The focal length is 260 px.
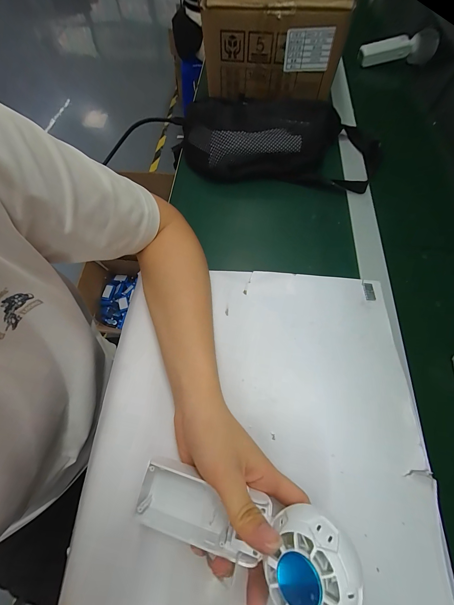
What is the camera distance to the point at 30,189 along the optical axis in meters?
0.18

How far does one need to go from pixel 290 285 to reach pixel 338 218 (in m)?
0.15

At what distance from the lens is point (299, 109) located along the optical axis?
16.27 inches

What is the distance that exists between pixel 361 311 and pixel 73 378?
374mm

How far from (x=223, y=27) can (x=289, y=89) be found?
0.440ft

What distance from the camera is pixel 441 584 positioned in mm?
212

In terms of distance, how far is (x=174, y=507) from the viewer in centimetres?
22.5

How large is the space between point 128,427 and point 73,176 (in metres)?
0.26

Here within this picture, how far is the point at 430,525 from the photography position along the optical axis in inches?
8.93

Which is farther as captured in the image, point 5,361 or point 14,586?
point 14,586

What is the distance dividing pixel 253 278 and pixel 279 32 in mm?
374

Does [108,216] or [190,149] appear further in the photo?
[190,149]

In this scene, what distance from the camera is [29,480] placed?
0.905ft

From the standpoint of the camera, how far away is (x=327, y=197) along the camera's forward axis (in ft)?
1.39

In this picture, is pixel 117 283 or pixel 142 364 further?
pixel 117 283

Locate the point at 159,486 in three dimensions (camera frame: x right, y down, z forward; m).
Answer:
(-0.061, 0.169, 0.234)

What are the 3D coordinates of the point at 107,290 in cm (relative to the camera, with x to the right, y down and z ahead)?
(-48.2, -4.7, 103.1)

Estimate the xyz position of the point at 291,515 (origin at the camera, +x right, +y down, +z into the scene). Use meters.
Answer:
(0.045, 0.150, 0.180)

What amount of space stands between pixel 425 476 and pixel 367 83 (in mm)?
806

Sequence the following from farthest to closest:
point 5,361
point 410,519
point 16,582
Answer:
1. point 16,582
2. point 410,519
3. point 5,361

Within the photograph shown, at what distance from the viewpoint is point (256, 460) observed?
0.22m

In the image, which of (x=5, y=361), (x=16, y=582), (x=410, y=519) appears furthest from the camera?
(x=16, y=582)

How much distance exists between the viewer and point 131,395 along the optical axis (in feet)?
0.99
